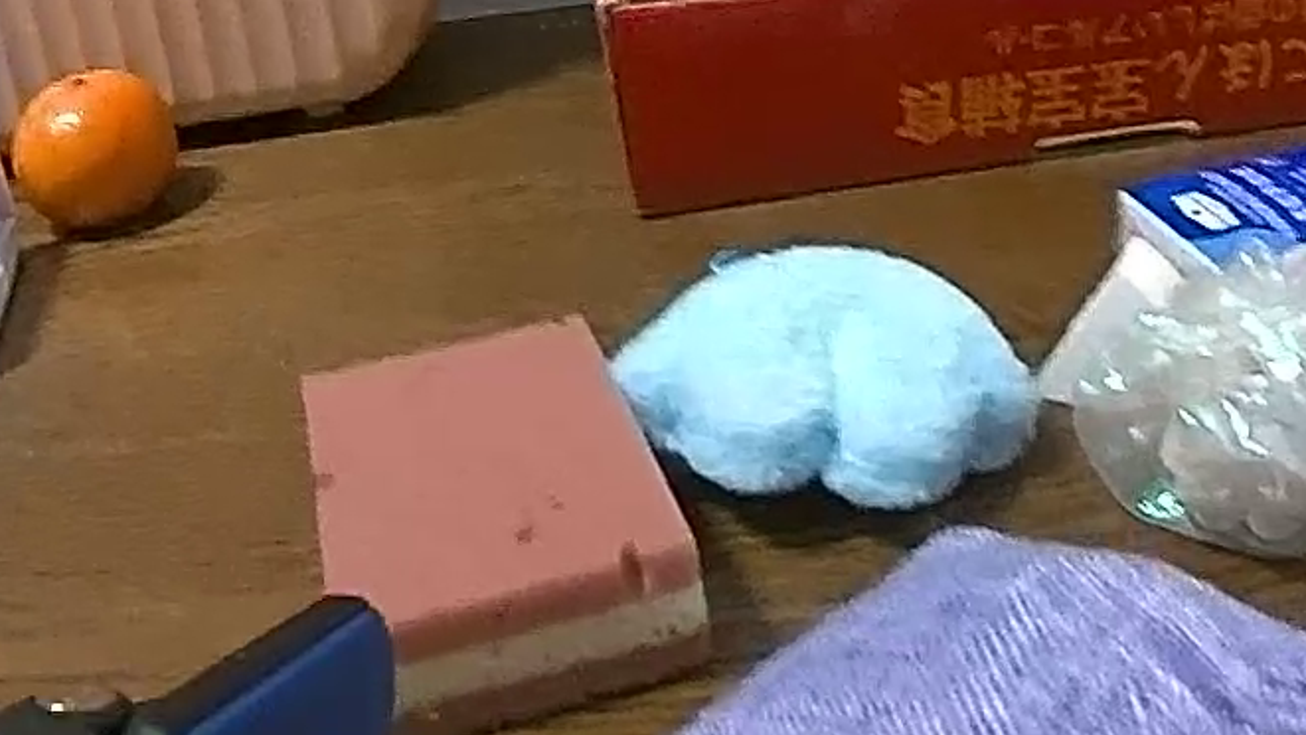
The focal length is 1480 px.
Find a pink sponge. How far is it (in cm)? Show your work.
Location: (496, 508)
Edge pixels: (324, 575), (665, 480)
Apparent span = sqrt((665 - 324)^2 + (575 - 480)^2) = 354 px
Actual span: about 7.0 cm
Distance from the camera = focal length * actual span / apparent span = 1480 * 7.0 / 354 = 29.3 cm
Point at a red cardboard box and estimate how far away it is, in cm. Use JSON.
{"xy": [836, 16], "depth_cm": 45.2}
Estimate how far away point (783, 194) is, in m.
0.476
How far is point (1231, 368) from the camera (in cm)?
28.8
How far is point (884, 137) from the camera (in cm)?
47.4
